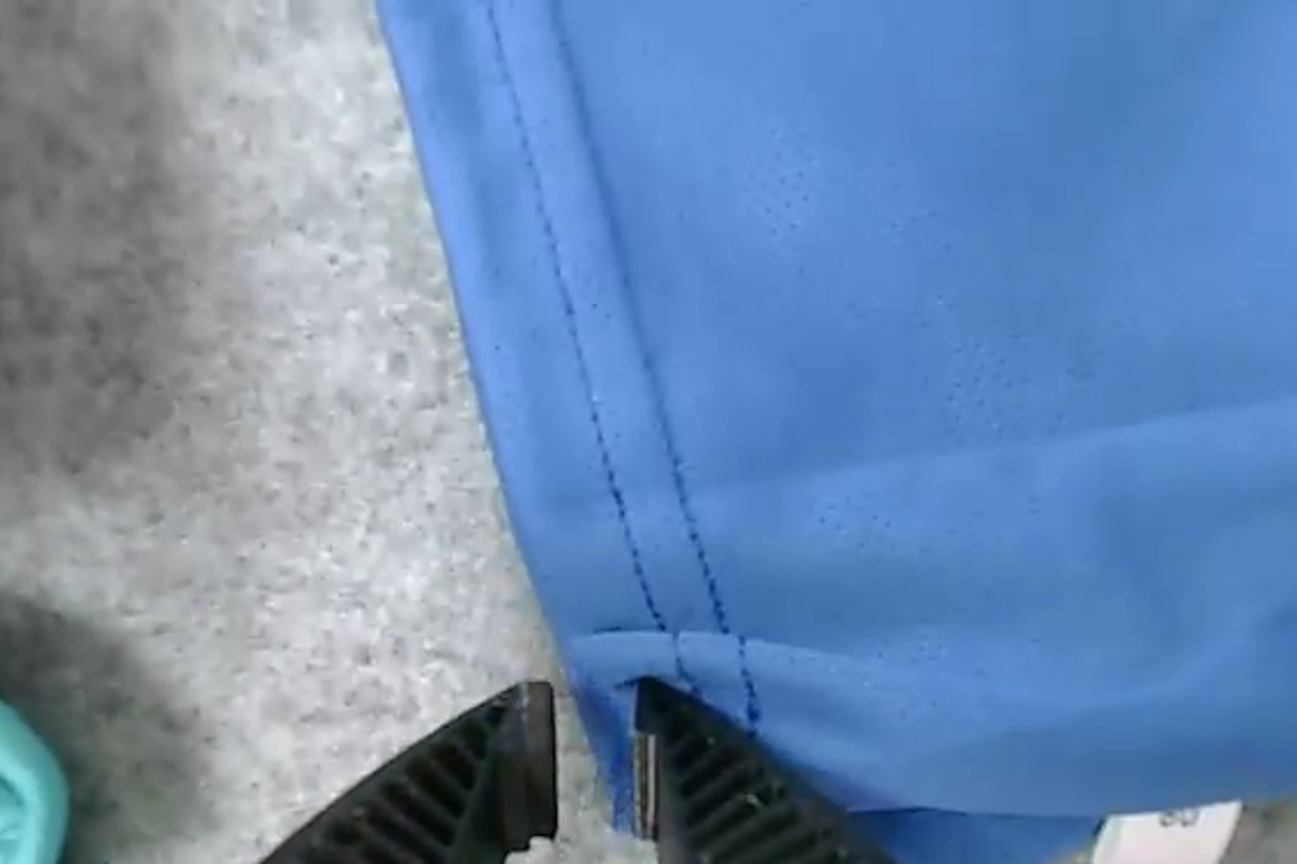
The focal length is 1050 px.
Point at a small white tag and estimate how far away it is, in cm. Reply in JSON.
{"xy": [1166, 837], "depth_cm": 12.8}
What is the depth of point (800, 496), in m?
0.119
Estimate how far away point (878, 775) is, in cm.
12.0
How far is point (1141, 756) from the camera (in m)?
0.117
